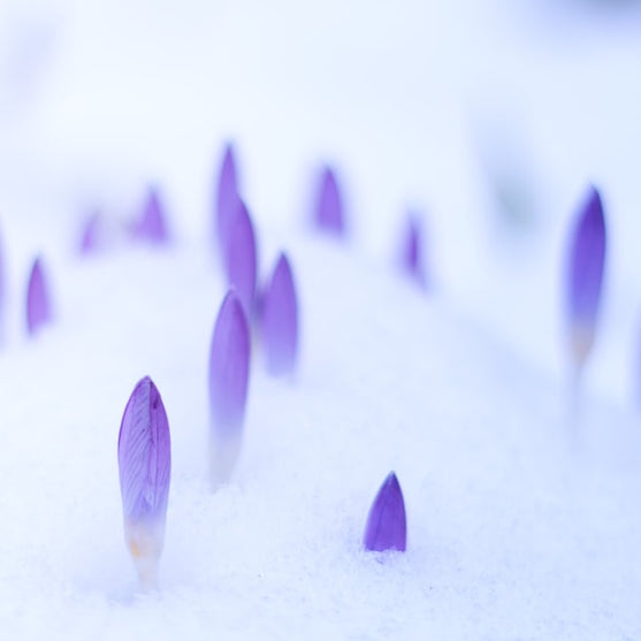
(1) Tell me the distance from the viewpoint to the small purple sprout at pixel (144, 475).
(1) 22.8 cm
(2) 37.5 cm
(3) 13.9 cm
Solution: (2)
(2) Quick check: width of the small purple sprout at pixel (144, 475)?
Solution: 1.2 cm
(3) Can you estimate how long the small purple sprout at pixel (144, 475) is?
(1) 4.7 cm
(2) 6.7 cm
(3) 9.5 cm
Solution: (1)
